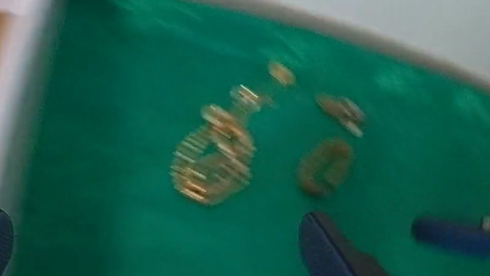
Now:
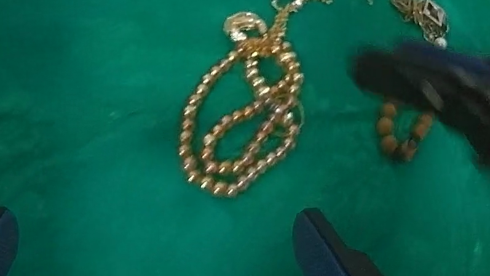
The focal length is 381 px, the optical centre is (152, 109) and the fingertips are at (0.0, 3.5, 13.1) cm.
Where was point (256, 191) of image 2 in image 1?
[225, 206]
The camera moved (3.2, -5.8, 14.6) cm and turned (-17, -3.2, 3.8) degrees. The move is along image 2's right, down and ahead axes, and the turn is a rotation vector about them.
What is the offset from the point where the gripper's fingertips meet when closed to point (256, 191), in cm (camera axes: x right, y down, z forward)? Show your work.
Same point in image 1: (225, 206)
Lens distortion: small
Without the rotation = (225, 206) rotated by (17, 3.2, -3.8) degrees = (248, 86)
Parallax in y = 86 - 191 = -105 px
Pixels from centre = 86 - 109 = -23 px
Depth = (focal length * move down - pixels from centre * move ahead) / parallax = (381 * (-5.8) - (-23) * 14.6) / (-105) = (-2209.8 - (-335.8)) / (-105) = -1874 / (-105) = 17.8 cm
Right of the camera ~ 5.1 cm
Down from the camera ~ 4.0 cm
From the fingertips = (right, down, depth) - fingertips = (5.1, 4.0, 17.8) - (0.0, 3.5, 13.1) = (5.1, 0.5, 4.7) cm
Between the fingers? no
